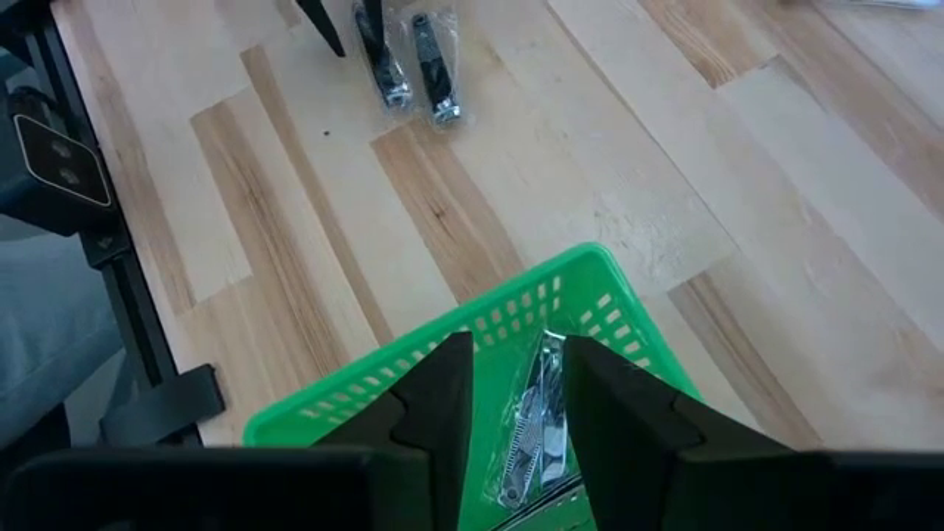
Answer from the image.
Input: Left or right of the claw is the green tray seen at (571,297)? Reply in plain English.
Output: Compared with the jaws, the green tray seen at (571,297) is off to the right.
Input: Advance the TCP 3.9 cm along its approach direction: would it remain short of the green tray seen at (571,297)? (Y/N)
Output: Y.
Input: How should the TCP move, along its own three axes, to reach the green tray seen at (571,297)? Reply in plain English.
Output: The hand-frame displacement from the fingertips to the green tray seen at (571,297) is 3.2 cm right, 3.0 cm down and 9.6 cm forward.
